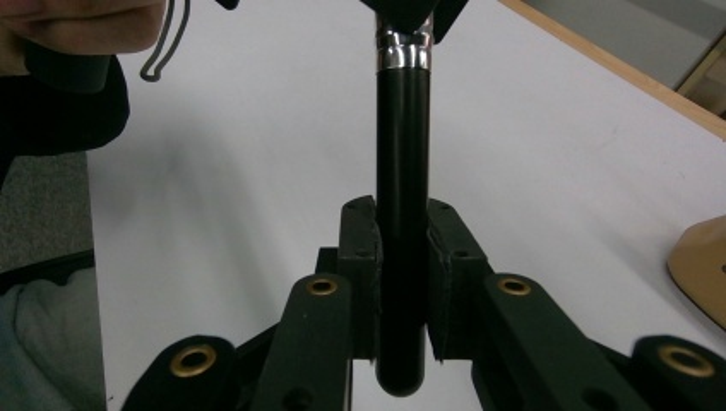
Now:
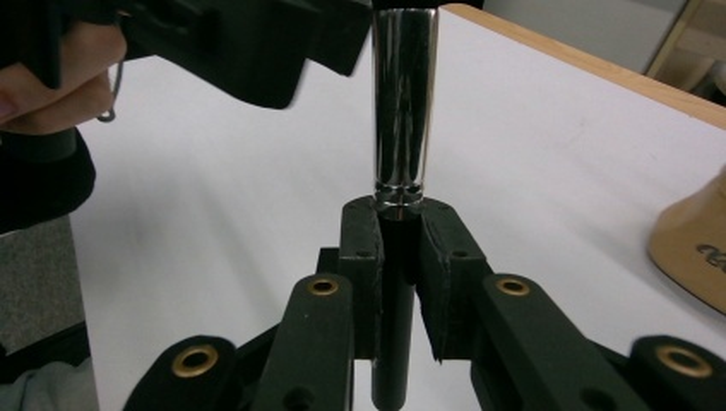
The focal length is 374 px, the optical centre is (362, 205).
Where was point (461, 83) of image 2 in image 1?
[497, 71]
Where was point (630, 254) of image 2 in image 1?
[648, 265]
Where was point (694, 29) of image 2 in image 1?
[724, 62]
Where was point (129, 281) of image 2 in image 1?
[141, 214]
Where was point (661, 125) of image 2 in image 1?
[694, 145]
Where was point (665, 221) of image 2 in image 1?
[691, 238]
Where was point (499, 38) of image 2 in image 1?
[540, 32]
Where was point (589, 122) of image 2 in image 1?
[622, 131]
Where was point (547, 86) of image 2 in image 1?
[583, 88]
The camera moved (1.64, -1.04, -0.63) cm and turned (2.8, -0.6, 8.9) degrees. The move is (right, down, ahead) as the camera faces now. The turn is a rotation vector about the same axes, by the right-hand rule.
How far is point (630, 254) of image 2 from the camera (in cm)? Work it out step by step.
In image 1: (648, 265)
Lens distortion: small
Without the rotation = (648, 265) rotated by (-2.8, 0.6, -8.9) degrees = (663, 238)
Shift in x = 663 - 630 = 33 px
Pixels from centre = 663 - 362 = 301 px
Depth = (focal length * move right - pixels from centre * move ahead) / shift = (374 * 1.64 - 301 * (-0.63)) / 33 = (613.36 - (-189.63)) / 33 = 802.99 / 33 = 24.3 cm
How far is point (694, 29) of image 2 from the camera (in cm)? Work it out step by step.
In image 1: (724, 62)
Lens distortion: small
Without the rotation = (724, 62) rotated by (-2.8, 0.6, -8.9) degrees = (699, 28)
Shift in x = 699 - 694 = 5 px, too small to triangulate
Depth by eye: about 111.2 cm
